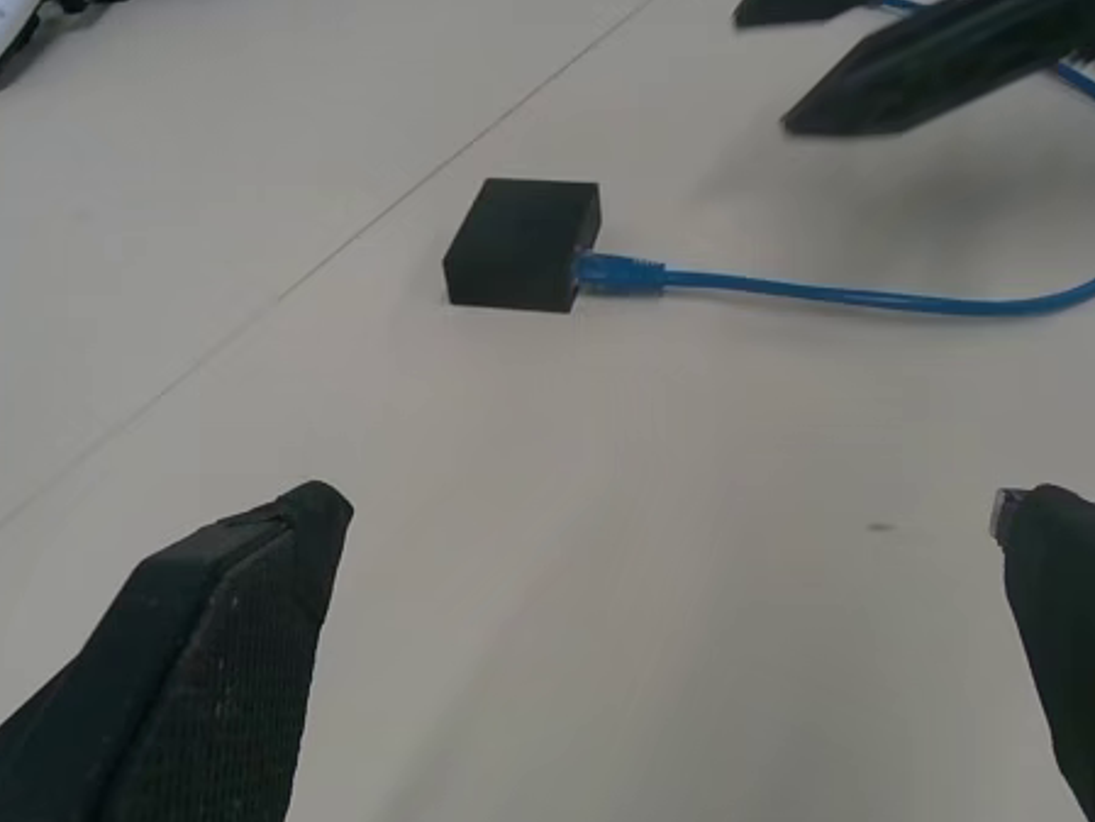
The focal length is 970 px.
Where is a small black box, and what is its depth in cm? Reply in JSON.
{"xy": [527, 228], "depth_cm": 32.0}
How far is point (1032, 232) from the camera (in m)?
0.318
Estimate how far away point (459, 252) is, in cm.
31.3
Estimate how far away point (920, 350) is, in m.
0.285
